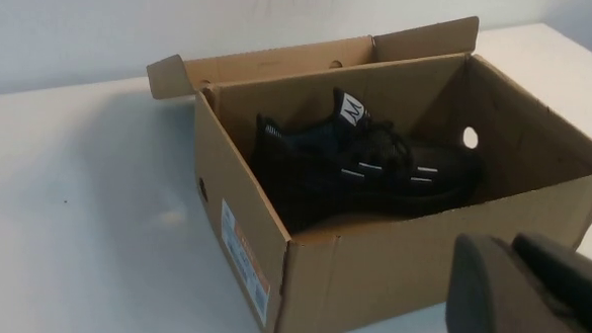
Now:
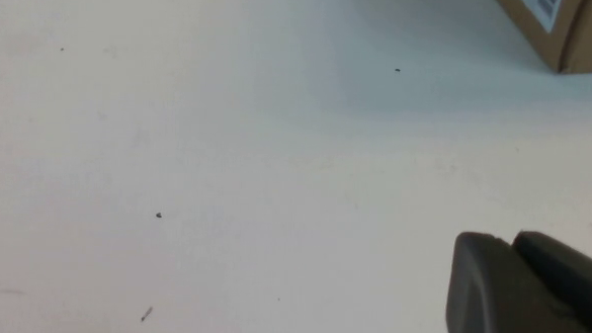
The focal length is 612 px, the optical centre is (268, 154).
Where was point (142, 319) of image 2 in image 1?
out of view
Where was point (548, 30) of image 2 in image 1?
[264, 325]
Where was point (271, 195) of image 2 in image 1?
out of view
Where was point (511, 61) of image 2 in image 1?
out of view
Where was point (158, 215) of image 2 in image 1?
out of view
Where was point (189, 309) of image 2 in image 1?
out of view
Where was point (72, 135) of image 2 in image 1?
out of view
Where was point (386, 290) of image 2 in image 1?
out of view
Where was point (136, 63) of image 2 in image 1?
out of view
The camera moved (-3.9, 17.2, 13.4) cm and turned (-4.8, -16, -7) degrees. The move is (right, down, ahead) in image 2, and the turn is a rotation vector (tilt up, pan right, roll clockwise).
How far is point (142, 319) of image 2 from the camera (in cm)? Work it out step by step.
Same point in image 1: out of view, so can't triangulate
Depth ~ 24.1 cm
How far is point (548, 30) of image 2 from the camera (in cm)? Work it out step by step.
Same point in image 1: (264, 325)
Lens distortion: small
Corrected for the turn = (264, 325) rotated by (4.8, 16, 7) degrees = (419, 284)
Shift in y = 284 - 30 = 254 px
Pixels from centre = 284 - 154 = 130 px
Depth = (focal length * move down - pixels from centre * move ahead) / shift = (612 * 17.2 - 130 * 13.4) / 254 = (10526.4 - 1742) / 254 = 8784.4 / 254 = 34.6 cm
